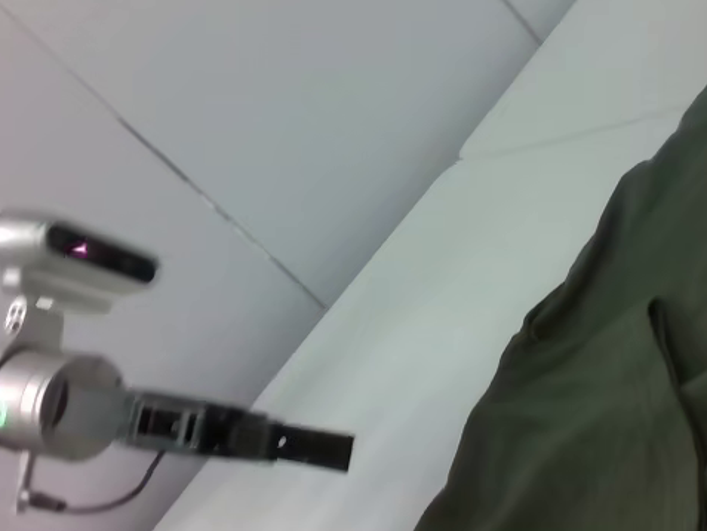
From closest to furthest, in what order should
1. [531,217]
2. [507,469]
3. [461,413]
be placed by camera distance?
1. [507,469]
2. [461,413]
3. [531,217]

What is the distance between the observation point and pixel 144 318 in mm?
979

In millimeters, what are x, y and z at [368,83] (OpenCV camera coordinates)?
(17, -211, 1039)

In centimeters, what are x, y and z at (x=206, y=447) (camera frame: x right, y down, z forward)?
(-7.7, 9.6, 48.4)

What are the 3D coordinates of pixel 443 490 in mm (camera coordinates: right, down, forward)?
(49, 122, 491)

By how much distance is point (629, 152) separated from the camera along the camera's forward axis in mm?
656

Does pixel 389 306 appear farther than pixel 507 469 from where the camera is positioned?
Yes

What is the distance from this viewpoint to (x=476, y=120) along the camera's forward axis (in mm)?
1091

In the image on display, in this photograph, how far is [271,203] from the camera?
3.340 feet

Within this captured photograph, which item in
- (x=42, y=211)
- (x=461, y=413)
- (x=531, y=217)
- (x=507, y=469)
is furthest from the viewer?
(x=42, y=211)

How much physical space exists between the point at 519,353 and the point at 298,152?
1.809 ft

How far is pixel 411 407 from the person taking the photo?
64.0cm

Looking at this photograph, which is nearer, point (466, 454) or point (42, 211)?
point (466, 454)

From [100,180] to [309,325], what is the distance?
0.922 feet

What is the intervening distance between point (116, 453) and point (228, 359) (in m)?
0.15

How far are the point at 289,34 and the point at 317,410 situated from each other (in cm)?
44.3

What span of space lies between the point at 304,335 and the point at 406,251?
207mm

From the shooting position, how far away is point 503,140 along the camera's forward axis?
910 millimetres

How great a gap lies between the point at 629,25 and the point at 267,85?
1.283ft

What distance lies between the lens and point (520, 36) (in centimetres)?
109.4

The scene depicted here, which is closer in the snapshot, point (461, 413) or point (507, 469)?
point (507, 469)

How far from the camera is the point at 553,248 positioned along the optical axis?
0.64 meters

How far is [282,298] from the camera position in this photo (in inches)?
40.67
